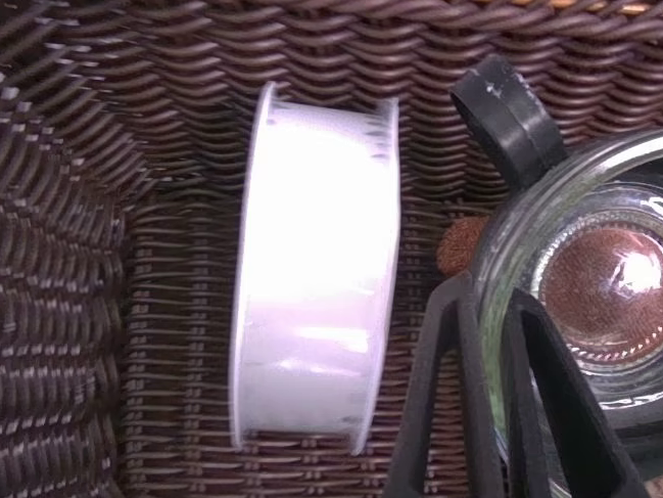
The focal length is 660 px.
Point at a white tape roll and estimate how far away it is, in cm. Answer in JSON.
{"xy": [314, 267], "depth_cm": 16.2}
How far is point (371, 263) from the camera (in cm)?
16.7
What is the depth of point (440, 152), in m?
0.242
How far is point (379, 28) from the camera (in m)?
0.185
